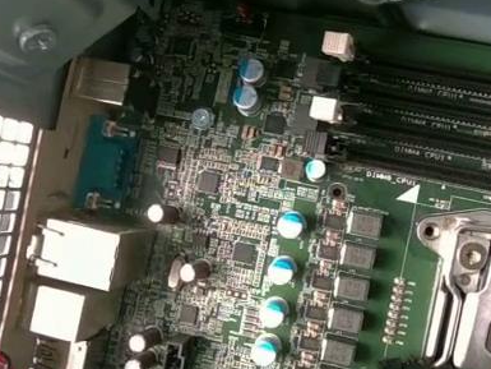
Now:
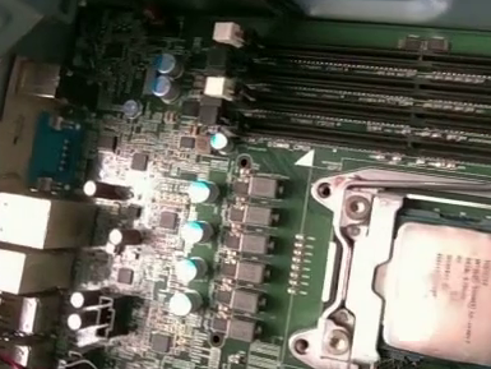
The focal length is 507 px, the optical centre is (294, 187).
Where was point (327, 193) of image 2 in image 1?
[430, 234]
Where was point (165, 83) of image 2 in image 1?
[251, 94]
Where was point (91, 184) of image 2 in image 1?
[157, 209]
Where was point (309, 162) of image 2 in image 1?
[413, 198]
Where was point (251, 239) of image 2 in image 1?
[349, 283]
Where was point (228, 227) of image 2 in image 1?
[316, 265]
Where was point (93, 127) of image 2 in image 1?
[151, 135]
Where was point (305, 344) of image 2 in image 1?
out of view
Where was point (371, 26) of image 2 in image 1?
out of view
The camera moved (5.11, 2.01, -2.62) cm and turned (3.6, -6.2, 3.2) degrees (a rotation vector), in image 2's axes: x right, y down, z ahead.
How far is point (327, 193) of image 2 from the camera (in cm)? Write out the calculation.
In image 1: (430, 234)
Lens distortion: small
Without the rotation = (430, 234) rotated by (-3.6, 6.2, -3.2) degrees = (496, 259)
Parallax in x = 496 - 327 = 169 px
Pixels from centre = 496 - 294 = 202 px
Depth = (focal length · move right - pixels from centre · move ahead) / parallax = (507 · 5.11 - 202 · (-2.62)) / 169 = (2590.77 - (-529.24)) / 169 = 3120.01 / 169 = 18.5 cm
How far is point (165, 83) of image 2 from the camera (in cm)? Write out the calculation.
In image 1: (251, 94)
Lens distortion: small
Without the rotation = (251, 94) rotated by (-3.6, 6.2, -3.2) degrees = (302, 128)
Parallax in x = 302 - 165 = 137 px
Pixels from centre = 302 - 294 = 8 px
Depth = (focal length · move right - pixels from centre · move ahead) / parallax = (507 · 5.11 - 8 · (-2.62)) / 137 = (2590.77 - (-20.96)) / 137 = 2611.73 / 137 = 19.1 cm
